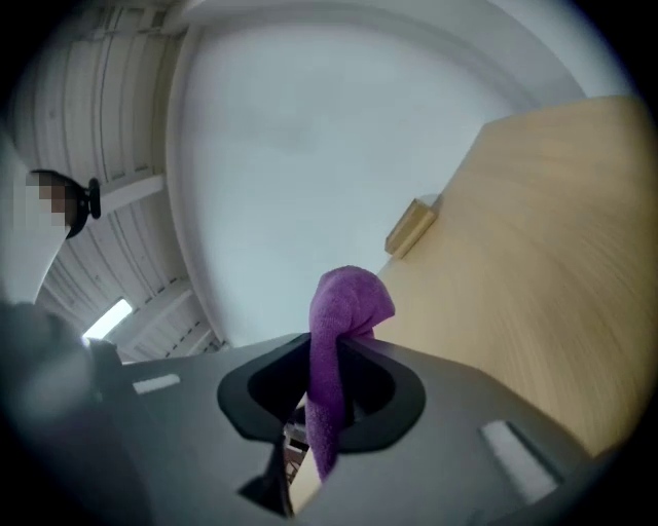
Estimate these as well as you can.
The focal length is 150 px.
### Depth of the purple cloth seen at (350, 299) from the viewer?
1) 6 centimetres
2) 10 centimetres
2

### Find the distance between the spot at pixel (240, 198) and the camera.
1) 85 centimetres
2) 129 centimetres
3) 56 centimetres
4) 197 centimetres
1

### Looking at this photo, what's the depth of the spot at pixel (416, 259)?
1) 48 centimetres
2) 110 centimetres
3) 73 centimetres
1

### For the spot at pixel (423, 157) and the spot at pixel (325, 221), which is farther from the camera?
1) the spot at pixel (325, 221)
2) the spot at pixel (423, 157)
1

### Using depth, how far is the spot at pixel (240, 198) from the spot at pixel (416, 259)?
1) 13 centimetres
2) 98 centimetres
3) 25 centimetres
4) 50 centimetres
2

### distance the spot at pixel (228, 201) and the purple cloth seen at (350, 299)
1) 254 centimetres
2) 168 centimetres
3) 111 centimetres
3

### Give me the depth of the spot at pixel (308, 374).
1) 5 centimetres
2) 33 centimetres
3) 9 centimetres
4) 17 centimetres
3

